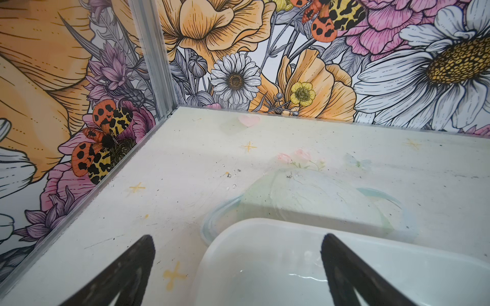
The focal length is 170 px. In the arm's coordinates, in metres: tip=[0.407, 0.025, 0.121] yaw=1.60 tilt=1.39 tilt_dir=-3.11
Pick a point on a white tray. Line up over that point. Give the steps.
White tray: pixel (265, 225)
Going straight down, the gripper lands: below the image
Error right in the image: about 0.025 m
Error up in the image: about 0.036 m
Image right, in the arm's axes = (cos(yaw), sin(yaw)) = (cos(1.60), sin(1.60)) = (-0.029, 1.000)
Image up, in the arm's axes = (-sin(yaw), cos(yaw)) = (-1.000, -0.029)
Move = error right * image right + error up * image up = 0.025 * (-0.029, 1.000) + 0.036 * (-1.000, -0.029) = (-0.037, 0.024) m
New position = tip + move = (0.407, 0.025) + (-0.037, 0.024) = (0.370, 0.049) m
Distance to move = sqrt((-0.037)^2 + 0.024^2) = 0.044 m
Lined up before moving (within 0.02 m)? 0.044 >= 0.02, so no
